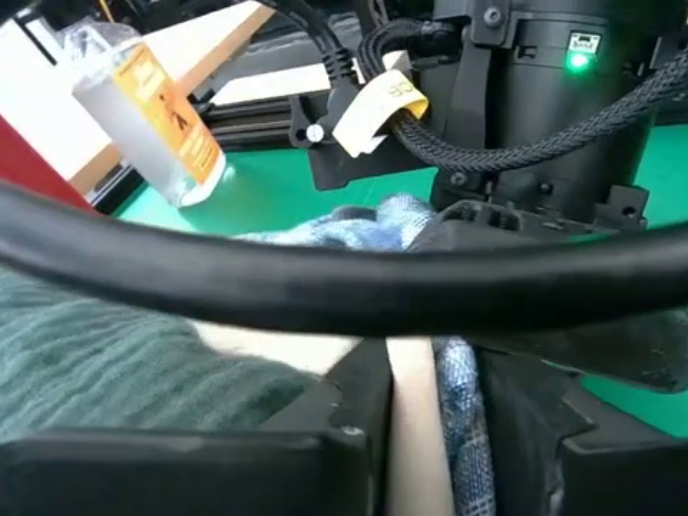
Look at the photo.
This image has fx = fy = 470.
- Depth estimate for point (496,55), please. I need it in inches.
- 5.5 inches
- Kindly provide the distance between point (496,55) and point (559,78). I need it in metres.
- 0.021 metres
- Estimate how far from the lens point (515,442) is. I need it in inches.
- 3.0 inches
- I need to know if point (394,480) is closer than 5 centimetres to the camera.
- no
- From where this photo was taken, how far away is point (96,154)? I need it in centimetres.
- 54.3 centimetres
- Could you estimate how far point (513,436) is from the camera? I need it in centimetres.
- 7.6 centimetres
